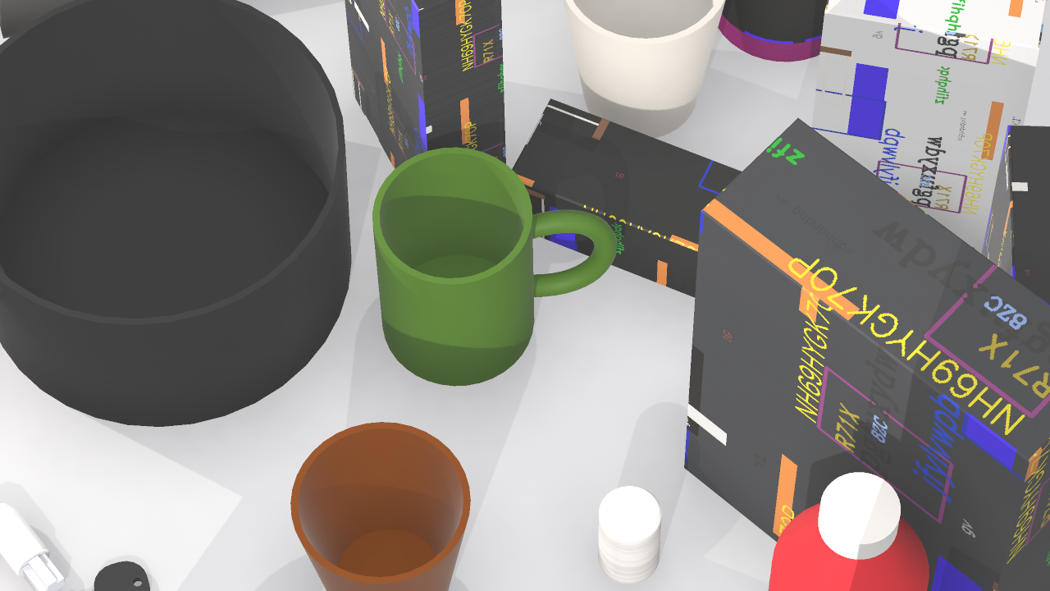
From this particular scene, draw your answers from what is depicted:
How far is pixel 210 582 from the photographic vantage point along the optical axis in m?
1.46

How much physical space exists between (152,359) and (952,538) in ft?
1.14

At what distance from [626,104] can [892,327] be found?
297mm

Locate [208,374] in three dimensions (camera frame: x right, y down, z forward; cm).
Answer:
(-13.5, 3.4, 146.3)

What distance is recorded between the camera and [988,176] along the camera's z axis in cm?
148.2

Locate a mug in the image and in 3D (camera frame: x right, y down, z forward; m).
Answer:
(463, 237), at (-0.027, -0.026, 1.521)

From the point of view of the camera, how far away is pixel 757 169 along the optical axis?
4.289ft

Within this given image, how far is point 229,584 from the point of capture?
1.46m

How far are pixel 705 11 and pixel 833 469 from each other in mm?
262

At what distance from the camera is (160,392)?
4.820ft

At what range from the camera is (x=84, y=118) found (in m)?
1.56

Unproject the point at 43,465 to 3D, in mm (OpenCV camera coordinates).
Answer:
(-208, 74, 1489)

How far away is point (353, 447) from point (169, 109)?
23.5 cm

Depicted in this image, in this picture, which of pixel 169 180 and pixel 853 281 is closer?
pixel 853 281

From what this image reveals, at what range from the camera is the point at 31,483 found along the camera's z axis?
148.5 cm

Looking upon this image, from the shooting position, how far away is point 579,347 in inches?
59.65

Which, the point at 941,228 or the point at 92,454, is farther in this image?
the point at 92,454

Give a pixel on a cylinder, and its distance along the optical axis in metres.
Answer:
(629, 534), 1.422 metres
